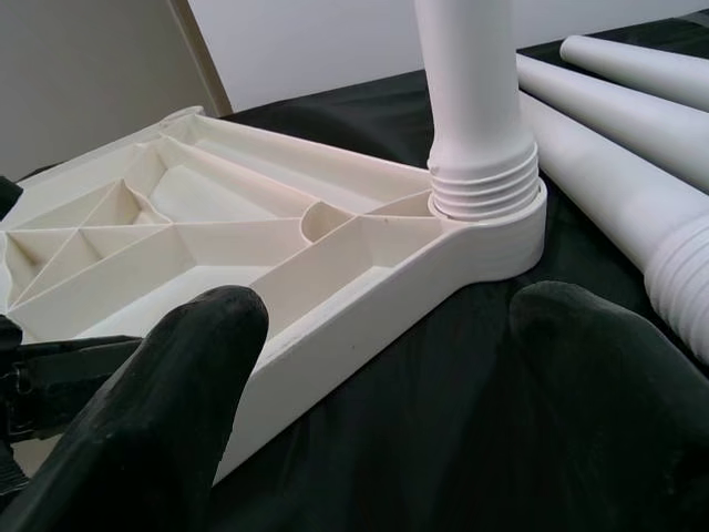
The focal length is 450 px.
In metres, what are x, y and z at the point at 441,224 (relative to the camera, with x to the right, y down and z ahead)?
(0.039, -0.017, 0.201)

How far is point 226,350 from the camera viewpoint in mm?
78

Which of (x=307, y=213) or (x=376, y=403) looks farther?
(x=307, y=213)

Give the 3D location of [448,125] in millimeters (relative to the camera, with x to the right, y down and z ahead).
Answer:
(40, -58, 190)

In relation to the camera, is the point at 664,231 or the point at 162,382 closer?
the point at 162,382

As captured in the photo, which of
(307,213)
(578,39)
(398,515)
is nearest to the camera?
(398,515)

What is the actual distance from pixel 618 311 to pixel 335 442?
0.384 feet

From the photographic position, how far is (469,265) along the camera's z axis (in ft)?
0.67

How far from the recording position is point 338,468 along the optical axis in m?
0.15

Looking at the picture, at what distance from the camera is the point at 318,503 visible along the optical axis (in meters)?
0.15

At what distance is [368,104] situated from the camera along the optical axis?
1.653ft

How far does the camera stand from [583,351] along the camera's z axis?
0.244ft

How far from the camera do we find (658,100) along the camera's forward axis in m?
0.27

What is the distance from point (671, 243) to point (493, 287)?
7.3 centimetres

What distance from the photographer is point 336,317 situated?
16.7cm

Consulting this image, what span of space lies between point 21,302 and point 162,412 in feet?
0.75

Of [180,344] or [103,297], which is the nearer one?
[180,344]

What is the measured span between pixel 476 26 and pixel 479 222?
77mm

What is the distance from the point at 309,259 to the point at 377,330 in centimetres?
4.9

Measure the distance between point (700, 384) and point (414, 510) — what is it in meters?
0.10

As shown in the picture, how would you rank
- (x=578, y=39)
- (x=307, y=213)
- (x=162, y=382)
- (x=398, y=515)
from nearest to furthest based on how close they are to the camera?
(x=162, y=382)
(x=398, y=515)
(x=307, y=213)
(x=578, y=39)

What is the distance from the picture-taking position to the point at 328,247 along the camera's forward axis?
0.702 ft

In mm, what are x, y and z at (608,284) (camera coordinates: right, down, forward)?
(111, 10, 194)
